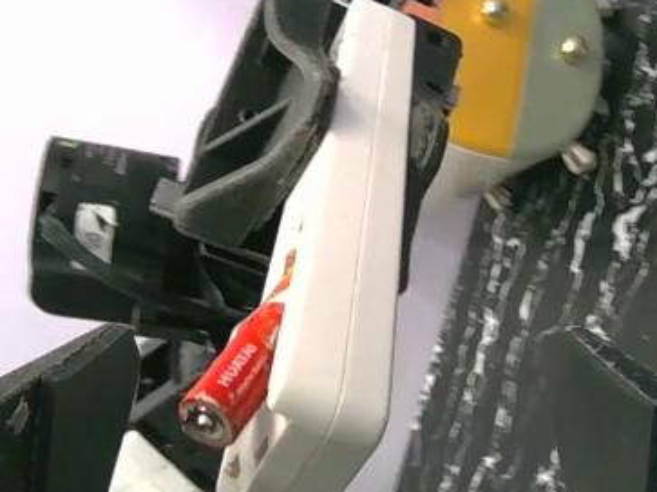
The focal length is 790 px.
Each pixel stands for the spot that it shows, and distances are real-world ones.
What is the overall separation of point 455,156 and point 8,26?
0.42 meters

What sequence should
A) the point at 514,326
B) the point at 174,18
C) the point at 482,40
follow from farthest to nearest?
the point at 174,18, the point at 514,326, the point at 482,40

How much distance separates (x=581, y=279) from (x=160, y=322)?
407 mm

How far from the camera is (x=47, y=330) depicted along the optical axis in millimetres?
742

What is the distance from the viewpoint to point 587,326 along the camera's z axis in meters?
0.60

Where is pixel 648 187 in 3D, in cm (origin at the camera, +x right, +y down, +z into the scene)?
(24.6, -4.5, 58.7)

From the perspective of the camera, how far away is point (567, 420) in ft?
0.43

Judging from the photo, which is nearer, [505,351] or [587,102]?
[587,102]

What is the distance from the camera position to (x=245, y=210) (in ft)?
0.69

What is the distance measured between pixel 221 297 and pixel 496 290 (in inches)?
18.10

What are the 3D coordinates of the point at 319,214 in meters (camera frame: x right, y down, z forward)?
(-0.001, -0.006, 0.150)

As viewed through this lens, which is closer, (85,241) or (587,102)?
(85,241)

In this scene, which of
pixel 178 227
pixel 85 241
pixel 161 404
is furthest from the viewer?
pixel 161 404

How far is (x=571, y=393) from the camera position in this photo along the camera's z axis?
0.13 meters

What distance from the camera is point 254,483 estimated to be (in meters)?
0.13

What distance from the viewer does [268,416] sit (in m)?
0.13

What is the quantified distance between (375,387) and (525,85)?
0.54 meters

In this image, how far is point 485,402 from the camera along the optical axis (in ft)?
2.33

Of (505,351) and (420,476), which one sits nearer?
(505,351)

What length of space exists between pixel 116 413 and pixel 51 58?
660mm

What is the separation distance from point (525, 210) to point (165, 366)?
18.59 inches

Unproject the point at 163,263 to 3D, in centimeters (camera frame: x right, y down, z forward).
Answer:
(-6.5, 0.7, 31.9)

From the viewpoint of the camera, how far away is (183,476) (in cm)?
35.6
